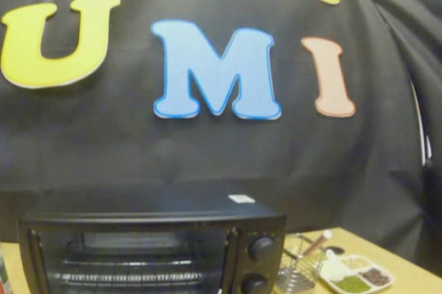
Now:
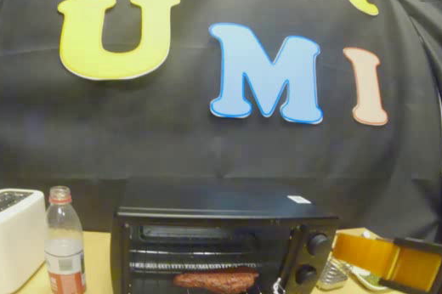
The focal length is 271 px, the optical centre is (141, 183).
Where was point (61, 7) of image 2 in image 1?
[5, 18]
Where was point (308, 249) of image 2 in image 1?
[250, 255]
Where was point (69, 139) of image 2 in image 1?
[11, 149]
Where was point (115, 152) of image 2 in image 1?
[56, 160]
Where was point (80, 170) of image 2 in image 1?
[23, 180]
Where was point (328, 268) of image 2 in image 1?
[288, 276]
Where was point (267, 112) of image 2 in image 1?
[217, 110]
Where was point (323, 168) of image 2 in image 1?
[286, 166]
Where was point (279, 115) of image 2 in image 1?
[231, 113]
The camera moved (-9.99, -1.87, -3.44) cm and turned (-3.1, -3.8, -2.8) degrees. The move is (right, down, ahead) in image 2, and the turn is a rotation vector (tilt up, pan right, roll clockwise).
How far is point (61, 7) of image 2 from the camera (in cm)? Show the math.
Same point in image 1: (5, 18)
Lens distortion: too large to triangulate
Depth ~ 63.9 cm
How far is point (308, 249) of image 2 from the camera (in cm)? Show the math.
Same point in image 1: (250, 255)
Lens distortion: too large to triangulate
Depth ~ 35.5 cm
